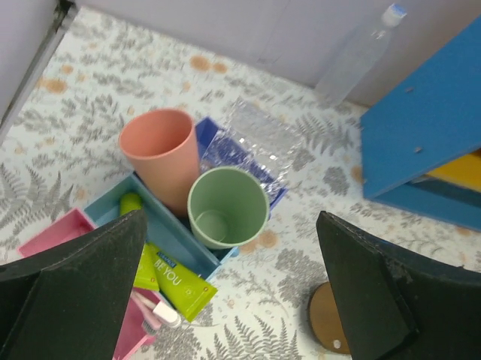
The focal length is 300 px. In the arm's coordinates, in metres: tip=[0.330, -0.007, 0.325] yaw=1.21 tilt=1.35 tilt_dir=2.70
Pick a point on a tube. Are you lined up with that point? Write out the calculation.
Tube: pixel (189, 292)
Going straight down, the gripper lands at: (171, 280)
Error right in the image ~ 0.022 m
Error up in the image ~ -0.014 m
Image right, in the arm's axes = (cos(yaw), sin(yaw)) = (cos(1.21), sin(1.21)) = (0.353, 0.936)
Image up, in the arm's axes = (-sin(yaw), cos(yaw)) = (-0.936, 0.353)
Move = error right * image right + error up * image up = 0.022 * (0.353, 0.936) + (-0.014) * (-0.936, 0.353) = (0.021, 0.016) m
Goal = tip + move = (0.330, -0.007) + (0.021, 0.016) = (0.351, 0.009) m
Distance to move = sqrt(0.021**2 + 0.016**2) = 0.026 m
Lined up (within 0.02 m)? 0.026 >= 0.02, so no
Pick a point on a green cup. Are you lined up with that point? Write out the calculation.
Green cup: pixel (228, 202)
Going straight down, the gripper lands at: (171, 280)
Error right in the image ~ 0.064 m
Error up in the image ~ 0.100 m
Image right, in the arm's axes = (cos(yaw), sin(yaw)) = (cos(1.21), sin(1.21)) = (0.353, 0.936)
Image up, in the arm's axes = (-sin(yaw), cos(yaw)) = (-0.936, 0.353)
Move = error right * image right + error up * image up = 0.064 * (0.353, 0.936) + 0.100 * (-0.936, 0.353) = (-0.071, 0.095) m
Goal = tip + move = (0.330, -0.007) + (-0.071, 0.095) = (0.259, 0.088) m
Distance to move = sqrt((-0.071)**2 + 0.095**2) = 0.119 m
Lined up (within 0.02 m)? 0.119 >= 0.02, so no
